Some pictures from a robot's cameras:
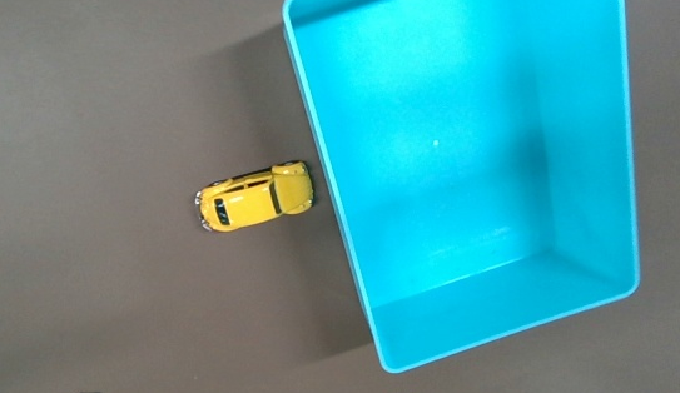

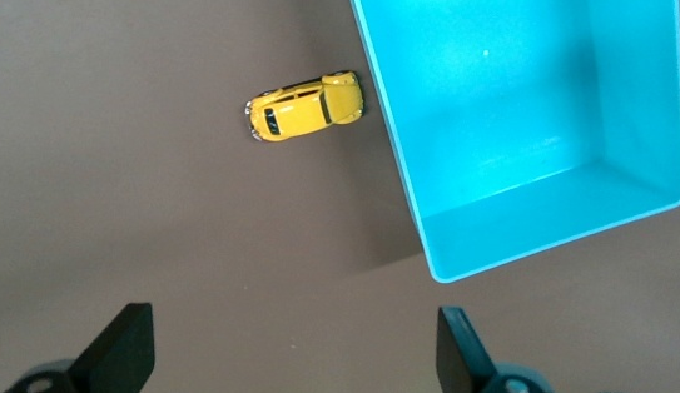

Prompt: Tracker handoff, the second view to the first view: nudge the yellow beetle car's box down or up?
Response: down

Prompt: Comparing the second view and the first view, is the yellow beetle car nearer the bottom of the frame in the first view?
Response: yes

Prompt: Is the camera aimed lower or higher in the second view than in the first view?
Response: lower

